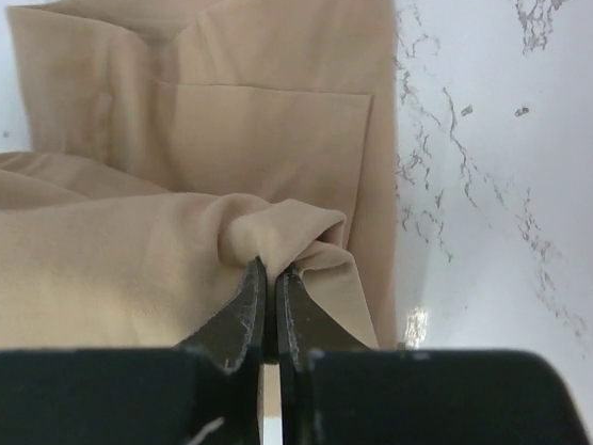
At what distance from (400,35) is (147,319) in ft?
0.679

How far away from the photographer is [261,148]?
25.0cm

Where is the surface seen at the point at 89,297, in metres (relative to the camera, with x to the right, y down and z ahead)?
(-0.075, 0.027, 0.148)

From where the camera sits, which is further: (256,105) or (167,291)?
(256,105)

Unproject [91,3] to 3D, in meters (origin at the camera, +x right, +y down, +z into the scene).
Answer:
(-0.137, -0.145, 0.267)

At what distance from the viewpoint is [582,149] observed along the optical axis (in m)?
0.228

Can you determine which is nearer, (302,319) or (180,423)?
(180,423)

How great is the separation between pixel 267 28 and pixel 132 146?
0.111m

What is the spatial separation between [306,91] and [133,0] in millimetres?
134

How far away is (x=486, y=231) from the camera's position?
9.32 inches

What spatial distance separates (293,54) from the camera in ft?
0.828

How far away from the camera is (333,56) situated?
24.9cm

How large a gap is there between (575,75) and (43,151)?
0.323 m

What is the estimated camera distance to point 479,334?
23.8 cm

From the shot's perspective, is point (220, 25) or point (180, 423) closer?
point (180, 423)

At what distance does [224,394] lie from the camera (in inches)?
1.79

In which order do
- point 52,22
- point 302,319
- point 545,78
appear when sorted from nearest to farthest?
point 302,319 → point 545,78 → point 52,22

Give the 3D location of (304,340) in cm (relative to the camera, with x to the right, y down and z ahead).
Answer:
(0.1, 2.3, 8.1)

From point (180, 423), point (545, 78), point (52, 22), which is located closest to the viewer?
point (180, 423)

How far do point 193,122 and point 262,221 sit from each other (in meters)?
0.133

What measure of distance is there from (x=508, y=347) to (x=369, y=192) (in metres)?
0.115

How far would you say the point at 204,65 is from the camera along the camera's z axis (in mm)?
259

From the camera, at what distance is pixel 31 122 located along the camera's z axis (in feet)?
0.878
